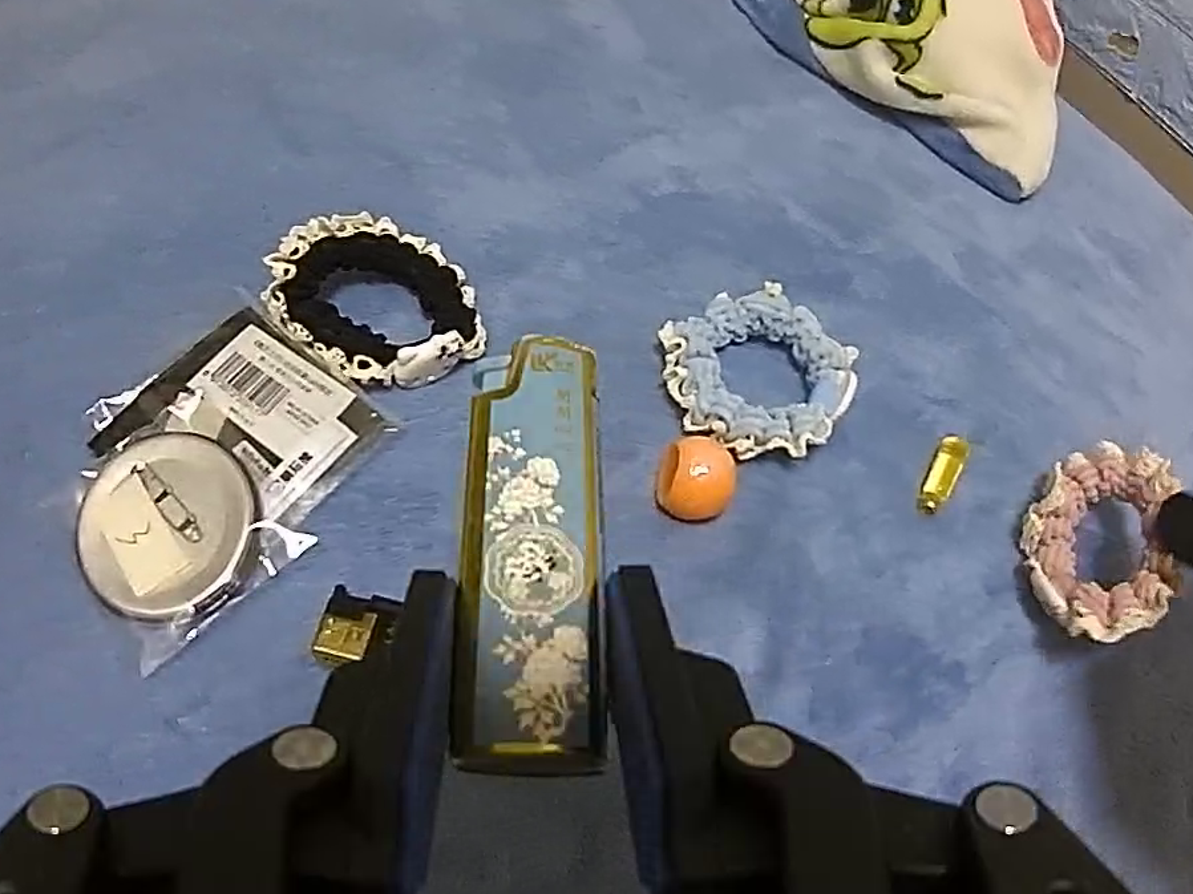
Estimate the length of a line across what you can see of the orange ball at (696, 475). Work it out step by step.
True size: about 2.4 cm
Edges: (688, 521), (704, 438)
Size in the image = sqrt((704 - 688)^2 + (521 - 438)^2) = 85 px
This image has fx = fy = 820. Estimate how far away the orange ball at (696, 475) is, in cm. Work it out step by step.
Distance = focal length * true size / size in the image = 820 * 2.4 / 85 = 23.2 cm
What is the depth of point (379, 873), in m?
0.06
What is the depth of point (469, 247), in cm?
30.0
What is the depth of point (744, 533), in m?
0.23
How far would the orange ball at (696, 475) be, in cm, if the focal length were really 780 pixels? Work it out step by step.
Distance = focal length * true size / size in the image = 780 * 2.4 / 85 = 22.0 cm
